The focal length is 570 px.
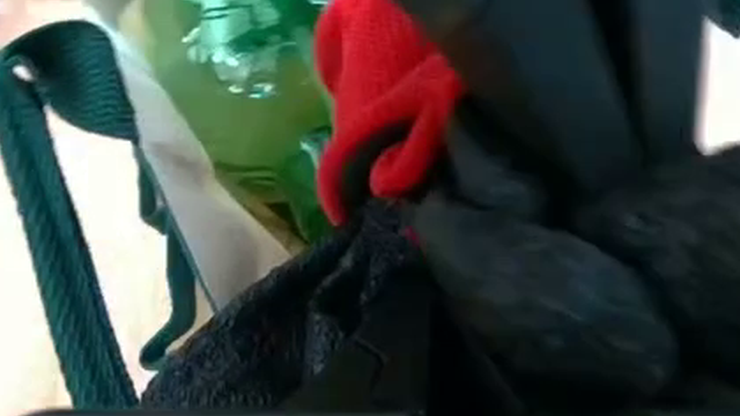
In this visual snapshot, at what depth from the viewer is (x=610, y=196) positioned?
7.0cm

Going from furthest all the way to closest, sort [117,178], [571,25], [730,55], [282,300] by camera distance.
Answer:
[730,55] → [117,178] → [282,300] → [571,25]

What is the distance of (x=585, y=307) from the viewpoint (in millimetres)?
64

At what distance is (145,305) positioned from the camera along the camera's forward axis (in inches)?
9.34

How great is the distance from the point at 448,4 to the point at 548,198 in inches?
1.11

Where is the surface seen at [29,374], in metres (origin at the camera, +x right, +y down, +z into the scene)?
(-0.132, 0.064, 0.222)

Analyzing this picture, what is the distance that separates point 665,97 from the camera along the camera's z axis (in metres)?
0.067

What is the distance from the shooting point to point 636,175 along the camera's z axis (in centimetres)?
7.1

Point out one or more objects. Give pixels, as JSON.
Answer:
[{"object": "green spray bottle", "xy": [238, 67]}]

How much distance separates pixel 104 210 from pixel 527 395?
245 mm

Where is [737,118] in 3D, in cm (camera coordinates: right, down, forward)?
(20.0, -4.9, 30.6)

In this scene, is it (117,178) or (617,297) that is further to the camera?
(117,178)

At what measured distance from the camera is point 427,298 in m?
0.089

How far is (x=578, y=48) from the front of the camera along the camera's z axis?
0.063 metres

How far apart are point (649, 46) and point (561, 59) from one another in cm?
1.0

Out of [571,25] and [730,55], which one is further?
[730,55]

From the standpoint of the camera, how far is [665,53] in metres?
0.064
